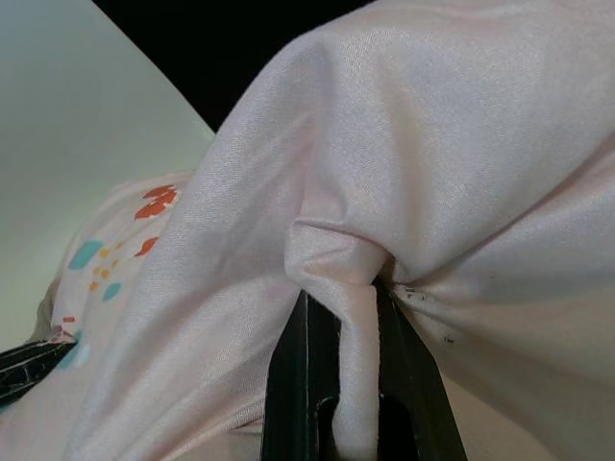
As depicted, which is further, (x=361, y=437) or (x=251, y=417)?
(x=251, y=417)

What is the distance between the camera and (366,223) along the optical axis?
0.075 m

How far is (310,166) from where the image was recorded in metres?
0.088

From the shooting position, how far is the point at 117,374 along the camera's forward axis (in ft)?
0.336

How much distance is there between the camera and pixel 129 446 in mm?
97

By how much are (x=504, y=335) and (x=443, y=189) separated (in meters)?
0.038

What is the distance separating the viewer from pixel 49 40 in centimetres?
34.8

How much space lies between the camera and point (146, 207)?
9.04 inches

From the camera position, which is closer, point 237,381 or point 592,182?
point 592,182

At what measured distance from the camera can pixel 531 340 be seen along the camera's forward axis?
85 mm

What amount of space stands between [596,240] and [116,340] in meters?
0.112

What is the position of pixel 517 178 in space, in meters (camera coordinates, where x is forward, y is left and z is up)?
(0.069, -0.037, 0.008)

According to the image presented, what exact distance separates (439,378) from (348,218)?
0.108 feet

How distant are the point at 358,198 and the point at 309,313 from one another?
0.024 meters

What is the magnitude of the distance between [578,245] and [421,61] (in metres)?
0.045

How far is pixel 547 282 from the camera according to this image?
0.259 feet

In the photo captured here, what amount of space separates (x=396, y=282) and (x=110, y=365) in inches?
3.06

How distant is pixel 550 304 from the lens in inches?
3.21

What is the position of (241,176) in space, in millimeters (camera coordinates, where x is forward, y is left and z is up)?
(89, 15, 11)

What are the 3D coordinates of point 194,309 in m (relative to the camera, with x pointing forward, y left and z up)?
(0.103, 0.030, -0.022)
